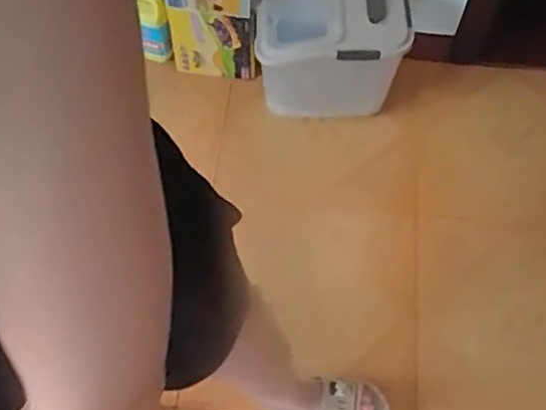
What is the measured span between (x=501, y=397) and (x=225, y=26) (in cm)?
102.7

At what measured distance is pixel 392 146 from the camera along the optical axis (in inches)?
62.54

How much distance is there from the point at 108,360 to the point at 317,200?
1.30m

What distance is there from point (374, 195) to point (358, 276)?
8.07 inches

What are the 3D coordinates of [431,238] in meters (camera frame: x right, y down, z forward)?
(0.382, 0.081, 1.544)

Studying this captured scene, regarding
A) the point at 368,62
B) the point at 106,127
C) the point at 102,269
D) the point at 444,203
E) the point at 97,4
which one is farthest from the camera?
the point at 444,203

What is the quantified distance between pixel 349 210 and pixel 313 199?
9.3cm

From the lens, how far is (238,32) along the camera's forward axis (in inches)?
58.16

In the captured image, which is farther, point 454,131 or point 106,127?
point 454,131

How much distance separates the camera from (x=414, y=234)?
155.4 centimetres

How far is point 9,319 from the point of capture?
26.9 centimetres

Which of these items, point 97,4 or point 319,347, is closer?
point 97,4

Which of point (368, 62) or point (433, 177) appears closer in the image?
point (368, 62)

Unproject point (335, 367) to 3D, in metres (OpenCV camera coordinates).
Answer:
(0.140, 0.360, 1.432)

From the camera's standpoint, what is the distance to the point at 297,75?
4.946 feet

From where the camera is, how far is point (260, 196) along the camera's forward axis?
1.57 meters

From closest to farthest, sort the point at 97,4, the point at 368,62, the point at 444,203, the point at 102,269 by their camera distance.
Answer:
the point at 97,4 < the point at 102,269 < the point at 368,62 < the point at 444,203

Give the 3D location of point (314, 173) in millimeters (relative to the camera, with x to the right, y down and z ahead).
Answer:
(104, -79, 1601)

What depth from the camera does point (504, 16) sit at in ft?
5.14

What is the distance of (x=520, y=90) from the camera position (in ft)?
5.19

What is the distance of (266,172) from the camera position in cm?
158.9

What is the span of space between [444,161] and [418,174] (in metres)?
0.07

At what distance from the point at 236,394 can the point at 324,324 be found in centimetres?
27.7
